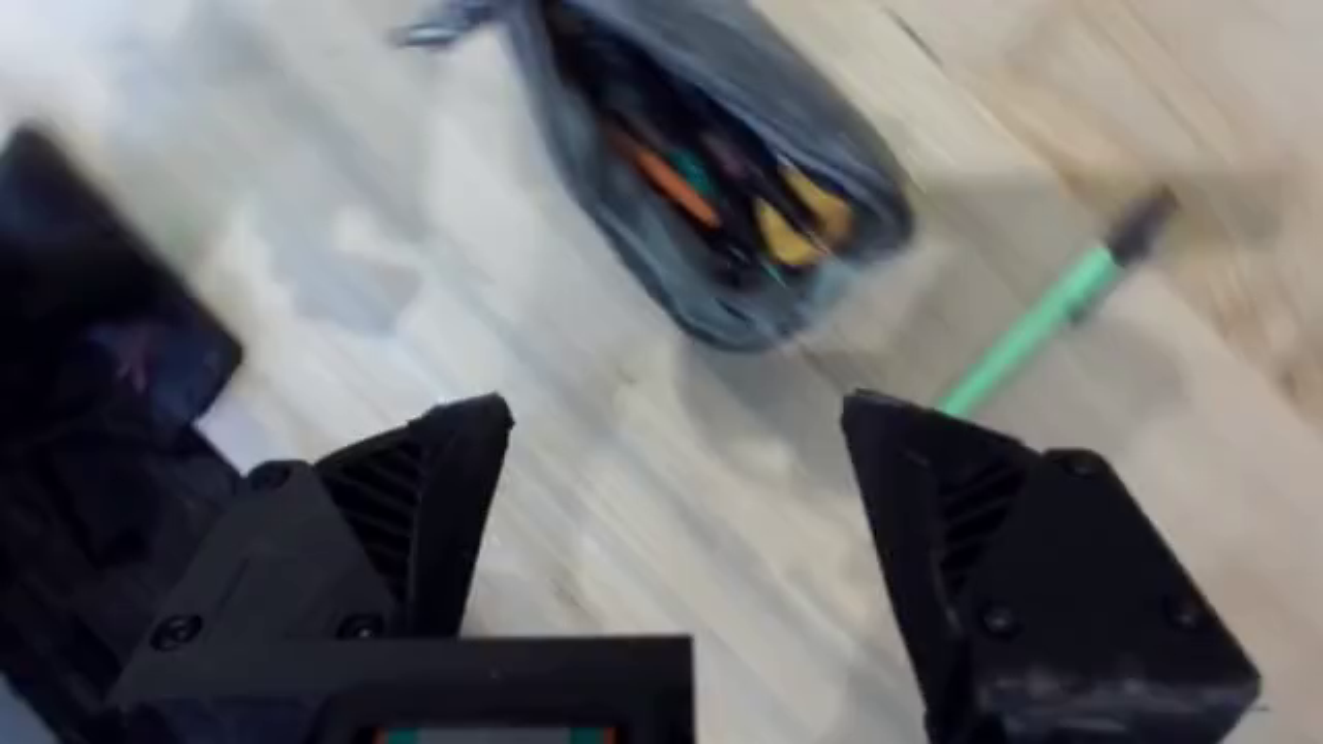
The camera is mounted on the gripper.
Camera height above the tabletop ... 369 millimetres
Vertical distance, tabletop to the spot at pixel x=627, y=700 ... 306 millimetres
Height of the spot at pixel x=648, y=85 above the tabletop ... 47 millimetres
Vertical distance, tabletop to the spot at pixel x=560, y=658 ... 303 millimetres
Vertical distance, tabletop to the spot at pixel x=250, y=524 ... 291 millimetres
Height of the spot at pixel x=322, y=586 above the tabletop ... 298 millimetres
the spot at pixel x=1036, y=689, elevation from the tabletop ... 291 millimetres
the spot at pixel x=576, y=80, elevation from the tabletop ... 75 millimetres
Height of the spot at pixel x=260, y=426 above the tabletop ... 0 millimetres
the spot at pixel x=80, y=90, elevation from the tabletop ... 0 millimetres
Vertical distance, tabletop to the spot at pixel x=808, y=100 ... 80 millimetres
